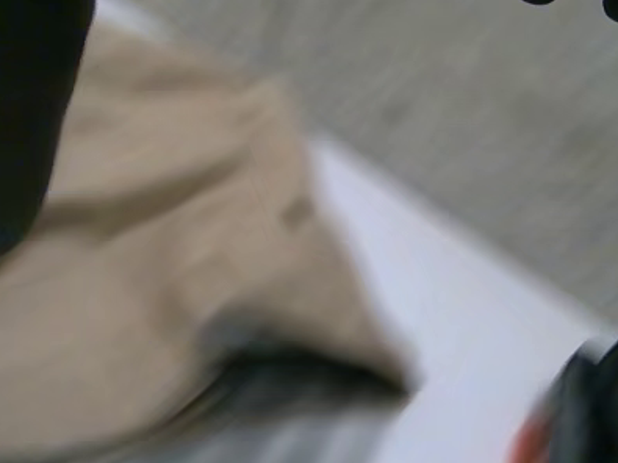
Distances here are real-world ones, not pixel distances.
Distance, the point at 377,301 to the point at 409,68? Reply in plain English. The vector from the point at 377,301 to the point at 409,68 has a length of 30.9 centimetres.
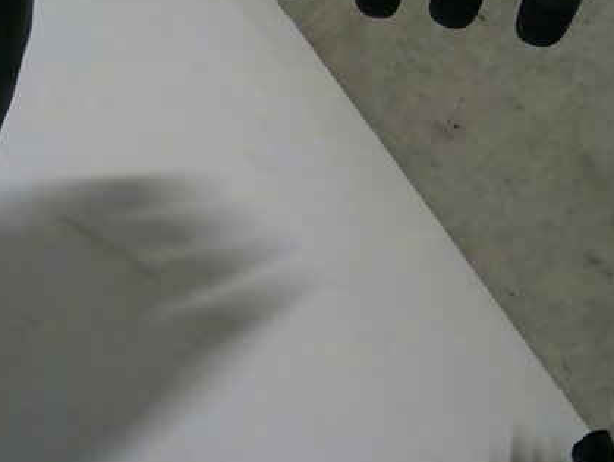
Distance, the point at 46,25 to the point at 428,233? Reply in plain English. The vector from the point at 46,25 to the point at 428,233 has a length of 42.5 centimetres.
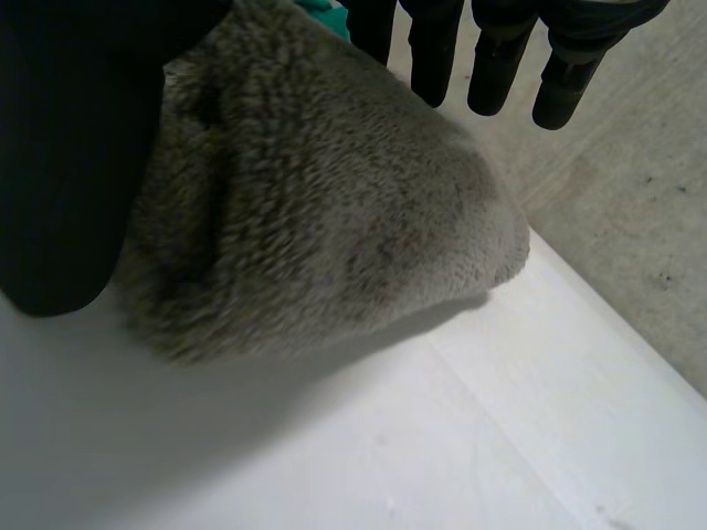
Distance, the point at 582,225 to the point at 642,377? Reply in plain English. The vector from the point at 582,225 to the point at 642,377 has a length of 29.3 centimetres.
